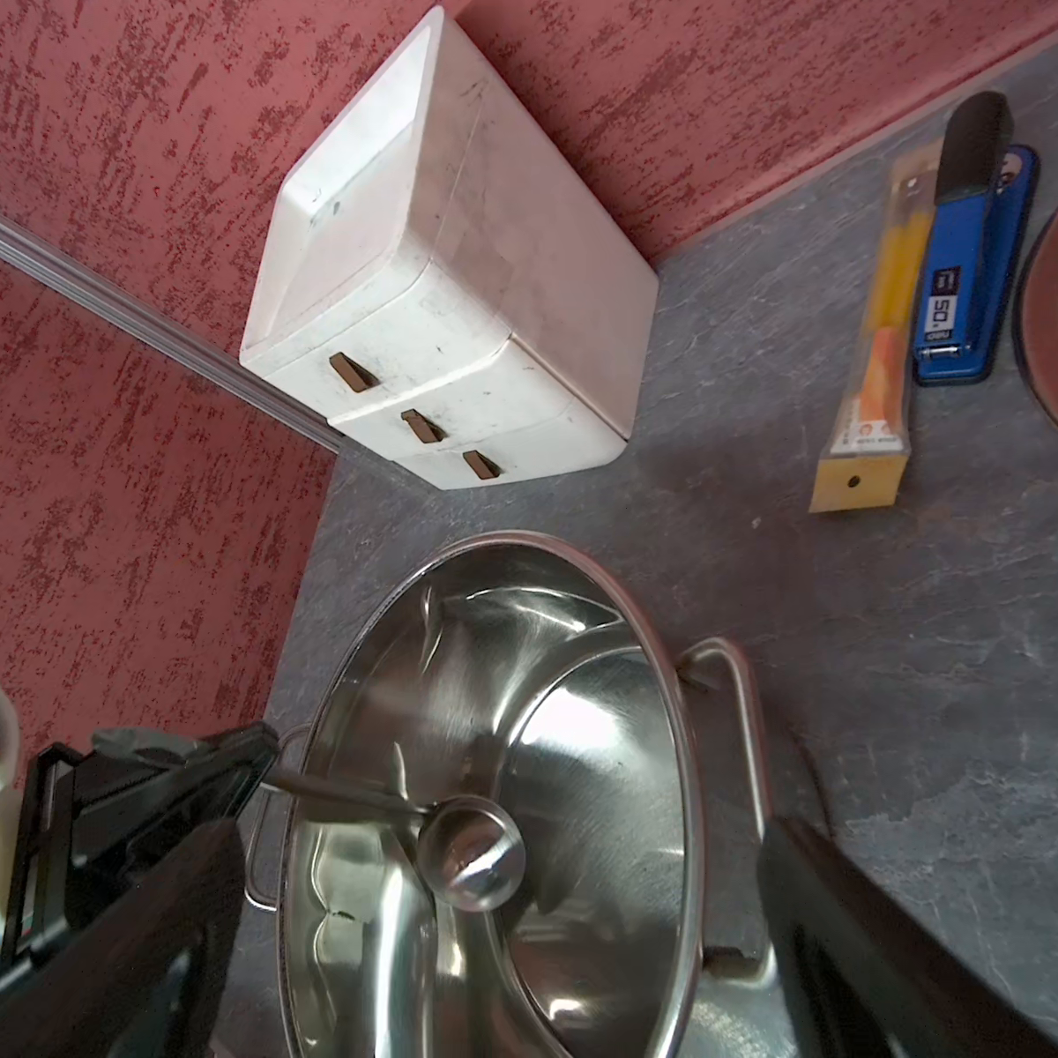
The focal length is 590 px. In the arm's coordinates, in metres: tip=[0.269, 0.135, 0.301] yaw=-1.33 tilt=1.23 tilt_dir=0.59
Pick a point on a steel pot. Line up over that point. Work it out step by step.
Steel pot: at (582, 722)
Going straight down, the gripper lands at: (947, 934)
Gap right in the picture: about -0.180 m
Gap up in the picture: about 0.126 m
Picture right, in the arm's axes = (cos(yaw), sin(yaw)) = (cos(-1.33), sin(-1.33)) = (0.238, -0.971)
Picture up, in the arm's axes = (-sin(yaw), cos(yaw)) = (0.971, 0.238)
Move = gap right * picture right + gap up * picture up = -0.180 * (0.238, -0.971) + 0.126 * (0.971, 0.238) = (0.080, 0.205) m
New position = tip + move = (0.269, 0.135) + (0.080, 0.205) = (0.349, 0.340) m
Distance to move = sqrt(0.080^2 + 0.205^2) = 0.220 m
Lined up already (within 0.02 m)? 0.220 >= 0.02, so no
